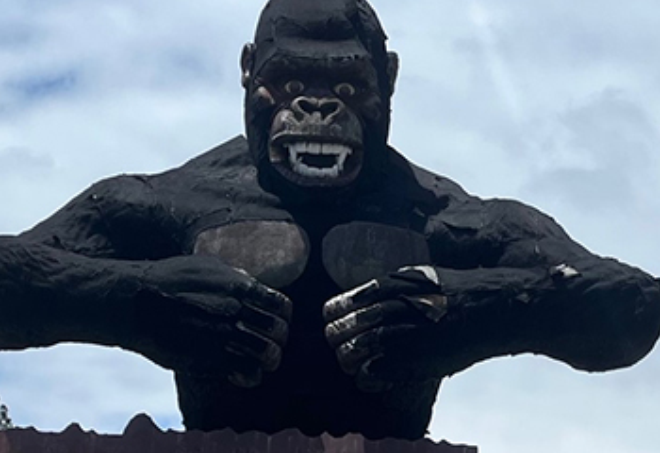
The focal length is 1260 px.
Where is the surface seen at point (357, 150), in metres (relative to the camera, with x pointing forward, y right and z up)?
(10.93, 0.23, 0.65)

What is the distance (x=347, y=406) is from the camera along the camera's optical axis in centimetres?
1109

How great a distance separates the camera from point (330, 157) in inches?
428

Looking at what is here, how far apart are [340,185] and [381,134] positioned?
0.72 m

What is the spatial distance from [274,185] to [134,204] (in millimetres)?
1263

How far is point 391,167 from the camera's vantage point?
11.7m

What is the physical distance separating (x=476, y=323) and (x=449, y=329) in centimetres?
25

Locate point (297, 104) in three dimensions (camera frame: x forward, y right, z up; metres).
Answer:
(10.91, -0.29, 1.04)

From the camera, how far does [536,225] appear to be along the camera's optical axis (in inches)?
442

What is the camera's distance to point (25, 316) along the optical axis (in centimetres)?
1026

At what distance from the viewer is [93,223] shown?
11.1 m

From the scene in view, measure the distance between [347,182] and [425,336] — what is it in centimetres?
168

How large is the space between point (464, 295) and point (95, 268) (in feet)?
9.80

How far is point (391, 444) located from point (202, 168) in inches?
132

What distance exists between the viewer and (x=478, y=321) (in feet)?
33.3

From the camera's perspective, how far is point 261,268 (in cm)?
1067

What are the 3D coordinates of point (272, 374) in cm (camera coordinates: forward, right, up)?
(1104, -51, -130)

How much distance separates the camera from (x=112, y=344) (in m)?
10.6
